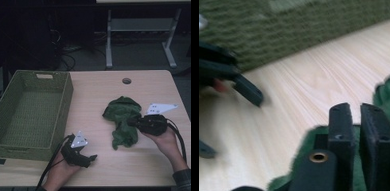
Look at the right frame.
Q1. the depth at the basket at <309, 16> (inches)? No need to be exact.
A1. Close to 13 inches.

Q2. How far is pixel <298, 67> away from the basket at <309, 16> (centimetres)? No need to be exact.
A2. Around 8 centimetres.

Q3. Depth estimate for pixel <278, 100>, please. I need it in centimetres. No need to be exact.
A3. About 29 centimetres from the camera.

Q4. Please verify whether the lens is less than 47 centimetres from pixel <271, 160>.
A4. Yes

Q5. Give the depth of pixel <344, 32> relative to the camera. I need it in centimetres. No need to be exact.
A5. Roughly 37 centimetres from the viewpoint.

